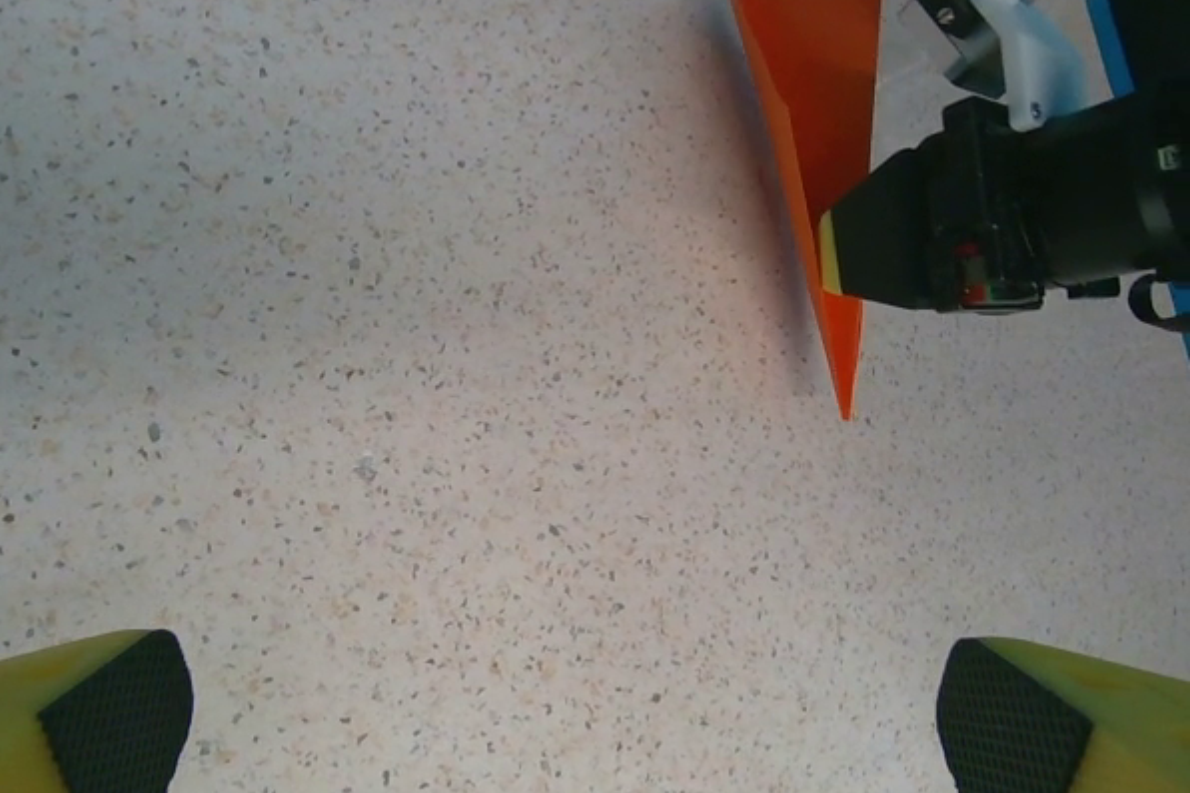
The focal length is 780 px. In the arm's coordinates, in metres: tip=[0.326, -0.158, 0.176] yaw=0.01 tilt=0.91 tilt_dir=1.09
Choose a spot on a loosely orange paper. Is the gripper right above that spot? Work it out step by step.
Loosely orange paper: pixel (805, 24)
Going straight down, the gripper lands at: (273, 643)
Error right in the image ≈ 0.194 m
Error up in the image ≈ 0.268 m
Image right, in the arm's axes = (cos(yaw), sin(yaw)) = (cos(0.01), sin(0.01)) = (1.000, 0.010)
Image up, in the arm's axes = (-sin(yaw), cos(yaw)) = (-0.010, 1.000)
Move = error right · image right + error up · image up = 0.194 · (1.000, 0.010) + 0.268 · (-0.010, 1.000) = (0.191, 0.270) m
Goal = tip + move = (0.326, -0.158) + (0.191, 0.270) = (0.517, 0.112) m
Distance to move = √(0.191² + 0.270²) = 0.331 m
Lined up (within 0.02 m)? 0.331 ≥ 0.02, so no
